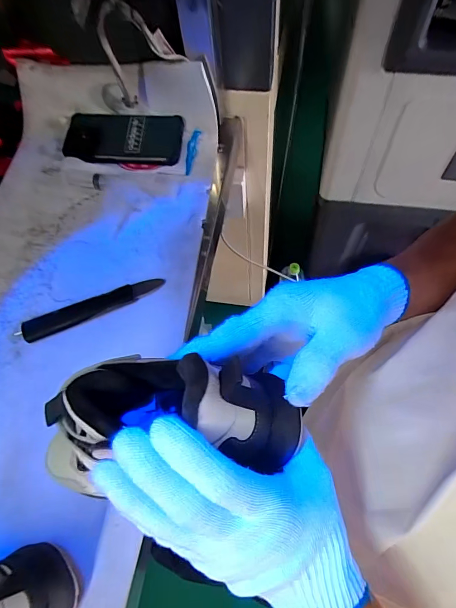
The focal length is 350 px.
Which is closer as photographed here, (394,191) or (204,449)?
(204,449)

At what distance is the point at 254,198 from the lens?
2.396 ft

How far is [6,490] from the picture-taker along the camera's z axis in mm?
348

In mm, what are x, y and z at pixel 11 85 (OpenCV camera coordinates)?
(-351, -348, 648)

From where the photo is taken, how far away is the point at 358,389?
32.2 centimetres

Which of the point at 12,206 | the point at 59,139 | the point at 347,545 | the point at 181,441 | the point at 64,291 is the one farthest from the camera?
the point at 59,139

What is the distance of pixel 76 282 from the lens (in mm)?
461

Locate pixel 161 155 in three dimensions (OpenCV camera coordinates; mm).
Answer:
(-91, -203, 535)

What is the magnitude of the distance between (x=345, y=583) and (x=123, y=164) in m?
0.554

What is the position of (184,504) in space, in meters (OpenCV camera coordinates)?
(-0.024, 0.113, 0.187)

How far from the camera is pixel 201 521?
7.48 inches

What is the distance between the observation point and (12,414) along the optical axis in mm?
386

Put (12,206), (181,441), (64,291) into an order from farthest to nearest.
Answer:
(12,206) > (64,291) > (181,441)

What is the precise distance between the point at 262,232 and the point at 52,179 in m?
0.410

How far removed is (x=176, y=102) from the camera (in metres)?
0.546

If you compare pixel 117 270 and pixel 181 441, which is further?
pixel 117 270

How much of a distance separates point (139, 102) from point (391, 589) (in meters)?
0.658

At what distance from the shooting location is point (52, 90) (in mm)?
586

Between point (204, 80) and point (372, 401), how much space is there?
0.464 meters

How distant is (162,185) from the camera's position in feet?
1.676

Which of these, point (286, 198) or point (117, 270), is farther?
point (286, 198)

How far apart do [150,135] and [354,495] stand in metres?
0.527

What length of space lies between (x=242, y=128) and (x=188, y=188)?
0.583ft
